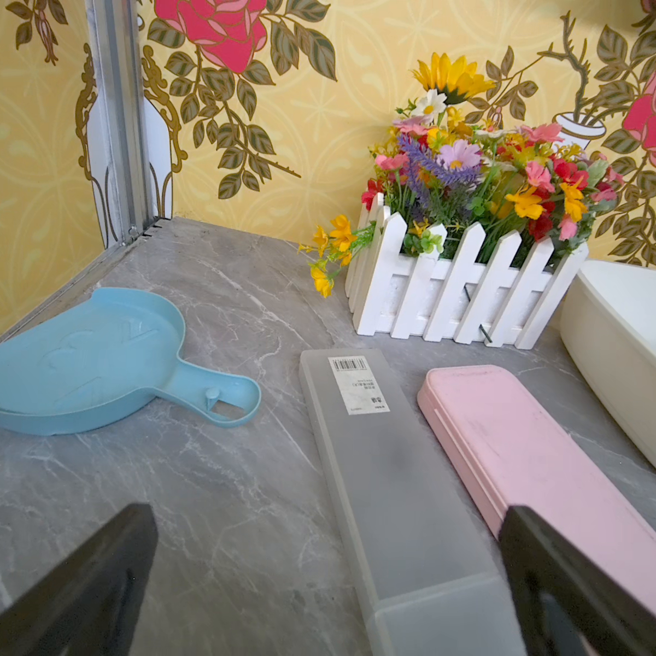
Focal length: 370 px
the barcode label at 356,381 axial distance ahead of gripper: 7 inches
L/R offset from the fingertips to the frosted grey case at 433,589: 2 inches to the right
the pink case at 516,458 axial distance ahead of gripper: 5 inches
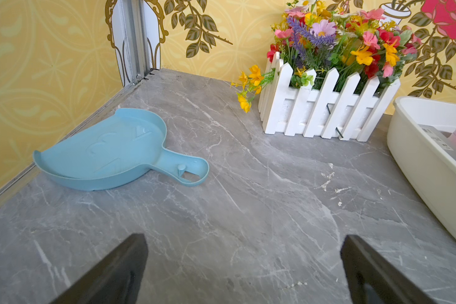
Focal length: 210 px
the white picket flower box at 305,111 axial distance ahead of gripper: 10 inches
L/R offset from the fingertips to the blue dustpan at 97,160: 7 inches to the left
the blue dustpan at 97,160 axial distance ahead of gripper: 6 inches
